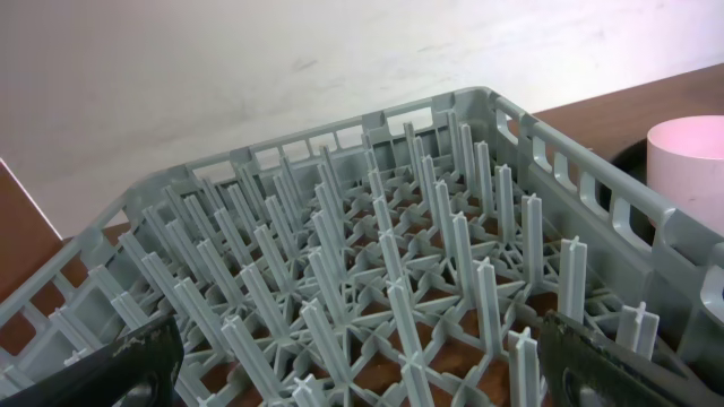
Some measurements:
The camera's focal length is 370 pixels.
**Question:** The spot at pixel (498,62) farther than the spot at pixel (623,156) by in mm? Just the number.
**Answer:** 163

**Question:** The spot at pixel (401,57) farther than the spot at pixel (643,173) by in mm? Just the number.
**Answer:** 167

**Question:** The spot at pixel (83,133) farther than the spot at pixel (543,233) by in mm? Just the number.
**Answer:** 251

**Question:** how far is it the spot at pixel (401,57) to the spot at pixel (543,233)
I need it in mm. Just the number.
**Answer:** 351

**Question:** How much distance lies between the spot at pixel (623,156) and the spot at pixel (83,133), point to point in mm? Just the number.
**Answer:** 766

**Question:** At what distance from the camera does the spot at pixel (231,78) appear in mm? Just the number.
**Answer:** 559

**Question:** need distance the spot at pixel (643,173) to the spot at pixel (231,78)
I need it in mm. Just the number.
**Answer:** 553

